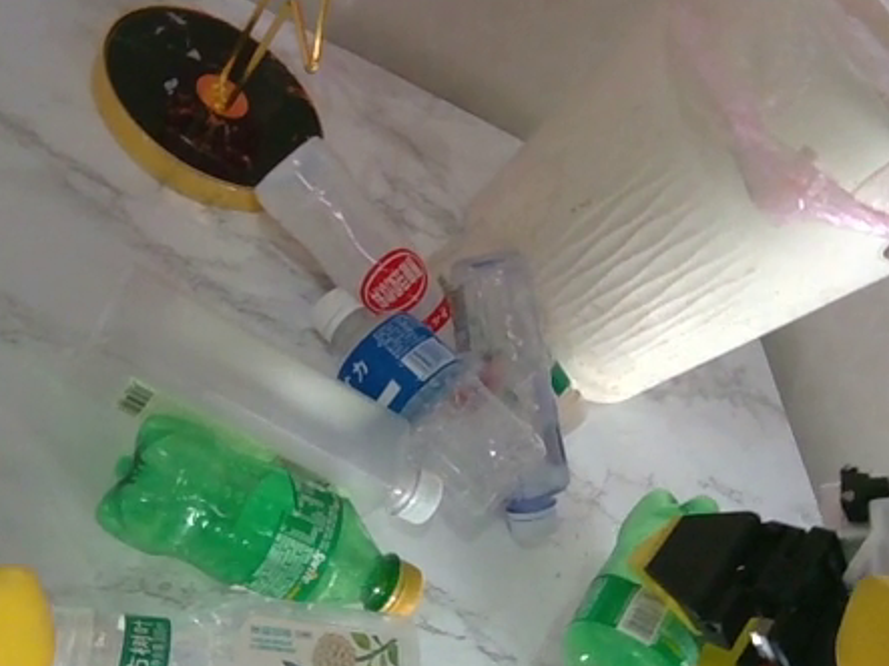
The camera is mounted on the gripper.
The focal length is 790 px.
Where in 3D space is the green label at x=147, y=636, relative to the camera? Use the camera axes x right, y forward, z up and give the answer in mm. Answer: (-117, 315, -108)
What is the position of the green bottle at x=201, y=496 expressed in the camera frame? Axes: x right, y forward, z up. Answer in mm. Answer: (-103, 344, -56)
